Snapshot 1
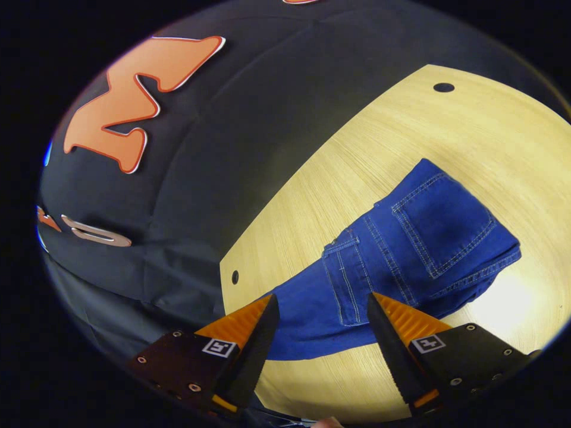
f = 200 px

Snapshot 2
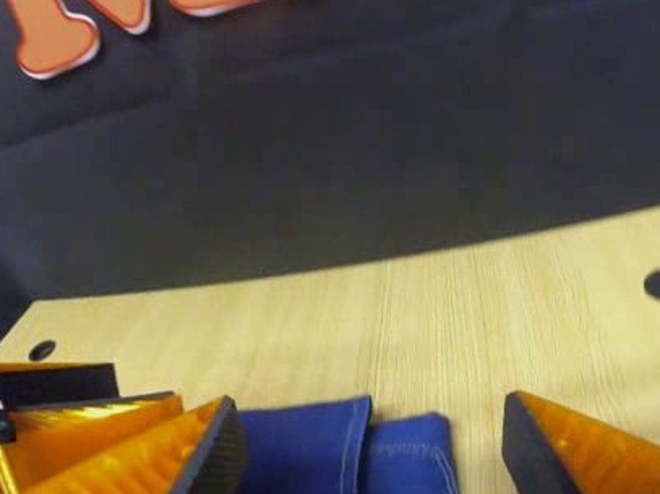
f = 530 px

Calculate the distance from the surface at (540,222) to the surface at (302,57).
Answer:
Approximately 32.5 cm.
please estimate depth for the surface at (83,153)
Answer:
Approximately 57.7 cm.
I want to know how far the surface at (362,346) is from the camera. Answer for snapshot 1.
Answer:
Approximately 19.8 cm.
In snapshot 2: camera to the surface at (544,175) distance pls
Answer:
Approximately 50.0 cm.
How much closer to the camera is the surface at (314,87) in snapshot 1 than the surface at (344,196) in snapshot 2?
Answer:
24.4 cm.
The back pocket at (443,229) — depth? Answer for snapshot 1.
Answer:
Approximately 15.4 cm.
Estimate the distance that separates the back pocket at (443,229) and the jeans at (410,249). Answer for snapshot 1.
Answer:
Approximately 4.8 cm.
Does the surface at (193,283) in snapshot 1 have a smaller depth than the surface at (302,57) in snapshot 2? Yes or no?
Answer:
No.
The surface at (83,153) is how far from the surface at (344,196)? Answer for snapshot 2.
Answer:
Approximately 32.7 cm.
